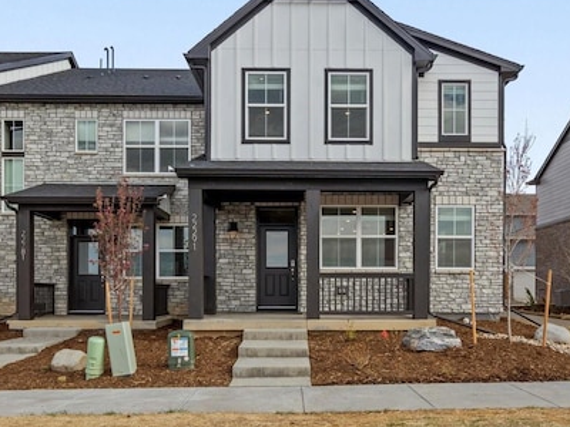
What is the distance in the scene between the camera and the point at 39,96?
54.1 ft

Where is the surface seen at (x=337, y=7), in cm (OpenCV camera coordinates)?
(118, -466, 1450)

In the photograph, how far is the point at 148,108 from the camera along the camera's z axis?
16.7m

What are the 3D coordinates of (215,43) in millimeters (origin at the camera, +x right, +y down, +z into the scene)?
(-1530, -3782, 14316)

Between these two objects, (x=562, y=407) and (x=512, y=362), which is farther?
(x=512, y=362)

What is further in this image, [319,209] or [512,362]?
[319,209]

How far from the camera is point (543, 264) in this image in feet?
100

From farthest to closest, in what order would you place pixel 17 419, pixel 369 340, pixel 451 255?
pixel 451 255
pixel 369 340
pixel 17 419

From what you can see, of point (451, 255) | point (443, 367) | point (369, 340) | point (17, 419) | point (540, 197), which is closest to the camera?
point (17, 419)

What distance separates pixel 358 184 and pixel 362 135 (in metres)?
1.41

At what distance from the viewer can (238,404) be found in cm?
817

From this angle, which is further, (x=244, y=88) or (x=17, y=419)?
(x=244, y=88)

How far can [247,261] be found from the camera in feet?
52.4

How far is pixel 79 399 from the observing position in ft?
28.5

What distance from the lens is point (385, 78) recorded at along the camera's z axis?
14407 mm

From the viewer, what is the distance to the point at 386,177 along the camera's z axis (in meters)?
13.3

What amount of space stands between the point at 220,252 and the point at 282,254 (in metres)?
1.54

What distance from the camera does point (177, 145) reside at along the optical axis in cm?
1669

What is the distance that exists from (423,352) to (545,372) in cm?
209

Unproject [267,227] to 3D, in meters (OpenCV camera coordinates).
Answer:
(-0.43, 0.33, 16.06)

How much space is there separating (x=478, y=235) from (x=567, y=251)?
11601 millimetres

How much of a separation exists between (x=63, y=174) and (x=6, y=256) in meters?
2.58

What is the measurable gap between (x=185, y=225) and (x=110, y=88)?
4268 millimetres
